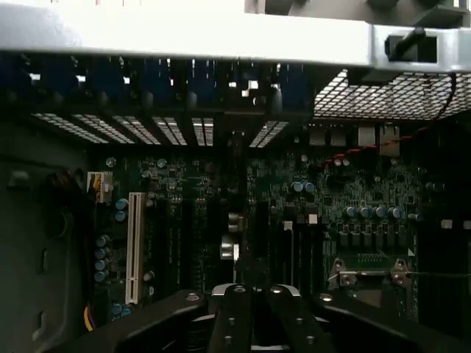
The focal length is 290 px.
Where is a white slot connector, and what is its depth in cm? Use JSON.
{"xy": [136, 200], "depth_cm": 22.7}
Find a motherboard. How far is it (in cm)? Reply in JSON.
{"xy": [333, 227], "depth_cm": 24.9}
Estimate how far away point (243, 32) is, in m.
0.097
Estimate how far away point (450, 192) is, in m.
0.258
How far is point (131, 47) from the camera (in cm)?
9.4
